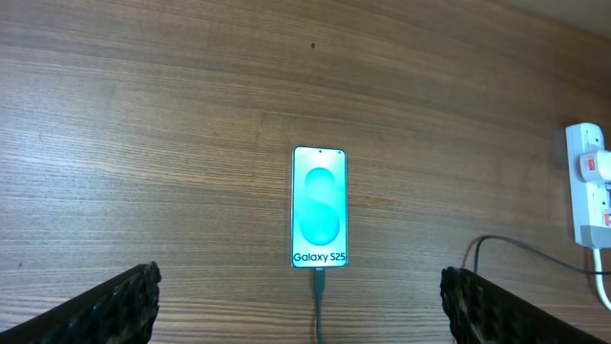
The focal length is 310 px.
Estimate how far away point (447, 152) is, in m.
0.46
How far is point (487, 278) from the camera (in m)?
0.44
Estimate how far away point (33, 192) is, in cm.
30.1
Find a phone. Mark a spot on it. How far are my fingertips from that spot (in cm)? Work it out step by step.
Where the fingertips would meet: pixel (303, 282), depth ~ 9.5 cm
Phone: pixel (319, 206), depth ~ 37.9 cm
Forward = object depth - fingertip depth = 37.9 - 9.5 = 28.4 cm
Right of the fingertips ~ 1.7 cm
Down from the fingertips ~ 0.8 cm
Total distance = sqrt(forward**2 + right**2 + down**2) = sqrt(28.4**2 + 1.7**2 + 0.8**2) = 28.5 cm
